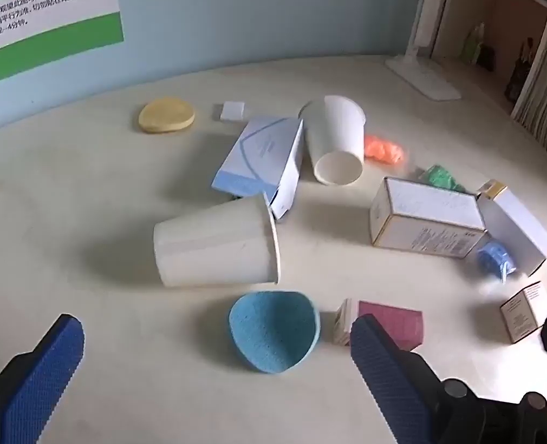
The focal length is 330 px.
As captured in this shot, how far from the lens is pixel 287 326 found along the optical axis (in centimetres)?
24.6

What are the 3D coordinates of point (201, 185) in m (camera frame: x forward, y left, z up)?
(0.337, 0.073, 0.038)

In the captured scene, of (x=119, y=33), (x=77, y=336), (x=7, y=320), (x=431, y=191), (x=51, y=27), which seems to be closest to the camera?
(x=77, y=336)

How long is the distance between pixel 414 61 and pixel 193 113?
0.476 m

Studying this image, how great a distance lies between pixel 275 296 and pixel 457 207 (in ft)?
0.638

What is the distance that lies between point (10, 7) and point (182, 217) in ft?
1.323

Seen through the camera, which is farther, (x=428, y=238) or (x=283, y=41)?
(x=283, y=41)

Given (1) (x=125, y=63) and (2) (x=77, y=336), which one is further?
(1) (x=125, y=63)

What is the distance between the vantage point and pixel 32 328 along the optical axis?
0.219 meters

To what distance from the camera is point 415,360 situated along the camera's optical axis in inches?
3.44

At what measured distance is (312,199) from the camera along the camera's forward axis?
339 millimetres

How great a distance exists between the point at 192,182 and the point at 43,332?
0.683ft

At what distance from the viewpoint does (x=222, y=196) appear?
0.330m

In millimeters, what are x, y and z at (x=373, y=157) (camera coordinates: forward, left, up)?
(384, -121, 77)

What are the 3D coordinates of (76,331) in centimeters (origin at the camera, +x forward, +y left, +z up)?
(9.6, 6.7, -3.8)

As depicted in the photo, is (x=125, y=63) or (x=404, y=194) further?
(x=125, y=63)

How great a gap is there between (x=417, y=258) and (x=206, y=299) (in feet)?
0.670

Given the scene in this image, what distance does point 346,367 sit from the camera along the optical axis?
237 millimetres

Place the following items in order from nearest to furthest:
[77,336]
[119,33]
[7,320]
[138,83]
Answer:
[77,336] → [7,320] → [119,33] → [138,83]

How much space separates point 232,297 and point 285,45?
0.469 metres

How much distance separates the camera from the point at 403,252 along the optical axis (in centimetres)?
31.1

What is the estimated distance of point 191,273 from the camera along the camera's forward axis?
0.775 feet

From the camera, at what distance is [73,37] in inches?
14.36
